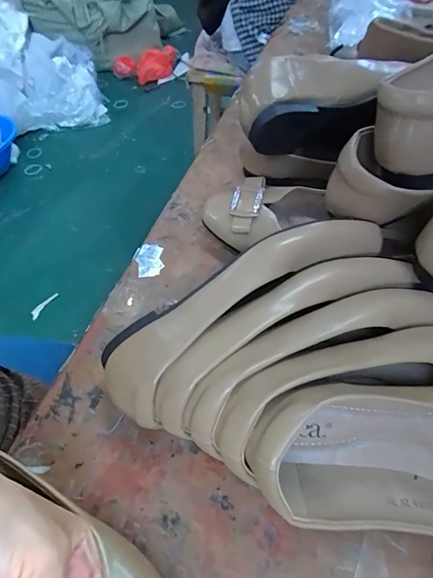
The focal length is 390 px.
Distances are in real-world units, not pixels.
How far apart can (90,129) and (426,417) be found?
6.160 ft

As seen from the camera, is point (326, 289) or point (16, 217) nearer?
point (326, 289)

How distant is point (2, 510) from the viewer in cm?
18.0

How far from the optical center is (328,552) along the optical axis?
24.5 centimetres

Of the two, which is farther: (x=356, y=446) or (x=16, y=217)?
(x=16, y=217)

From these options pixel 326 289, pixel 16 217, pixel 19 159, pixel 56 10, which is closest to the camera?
pixel 326 289

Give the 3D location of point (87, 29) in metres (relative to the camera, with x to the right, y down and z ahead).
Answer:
(-0.655, -1.316, 1.971)

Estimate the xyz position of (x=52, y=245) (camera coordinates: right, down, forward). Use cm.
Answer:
(-57.3, -15.2, 136.1)

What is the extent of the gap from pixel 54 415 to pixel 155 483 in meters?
0.10

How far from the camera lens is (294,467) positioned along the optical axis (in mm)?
249

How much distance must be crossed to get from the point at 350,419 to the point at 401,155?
7.21 inches

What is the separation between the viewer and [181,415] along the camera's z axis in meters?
0.24

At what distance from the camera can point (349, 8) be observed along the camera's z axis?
2.067ft

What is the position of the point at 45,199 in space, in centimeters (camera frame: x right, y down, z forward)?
(-66.6, -34.8, 151.0)

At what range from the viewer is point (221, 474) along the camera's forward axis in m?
0.27

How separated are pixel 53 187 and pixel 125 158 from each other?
1.039 feet

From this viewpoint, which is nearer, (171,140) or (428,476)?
(428,476)

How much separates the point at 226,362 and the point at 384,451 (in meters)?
0.12

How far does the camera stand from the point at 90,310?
4.051ft

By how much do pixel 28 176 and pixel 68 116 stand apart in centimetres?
38.0

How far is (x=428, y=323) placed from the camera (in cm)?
26.0

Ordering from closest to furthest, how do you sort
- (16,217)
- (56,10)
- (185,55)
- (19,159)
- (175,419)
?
(175,419) < (16,217) < (19,159) < (56,10) < (185,55)

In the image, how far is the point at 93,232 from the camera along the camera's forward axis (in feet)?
4.48
